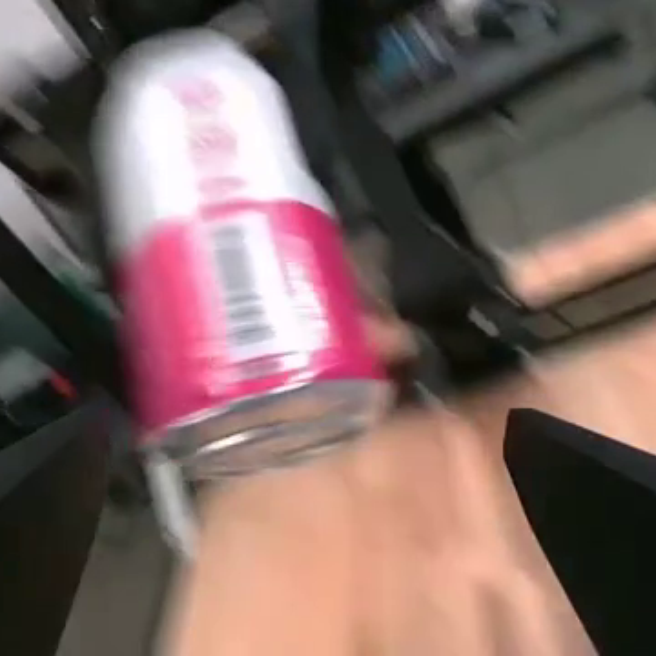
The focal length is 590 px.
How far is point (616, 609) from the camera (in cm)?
7.9
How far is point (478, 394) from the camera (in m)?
0.611
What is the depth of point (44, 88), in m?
0.210
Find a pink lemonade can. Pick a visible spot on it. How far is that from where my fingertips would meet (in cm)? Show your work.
Where the fingertips would meet: pixel (323, 428), depth: about 10.9 cm
Pink lemonade can: pixel (257, 379), depth: about 13.0 cm
Forward = object depth - fingertip depth = 13.0 - 10.9 = 2.1 cm
Right of the fingertips: about -1.2 cm
Down from the fingertips: about -0.7 cm
Total distance = sqrt(forward^2 + right^2 + down^2) = sqrt(2.1^2 + (-1.2)^2 + (-0.7)^2) = 2.5 cm
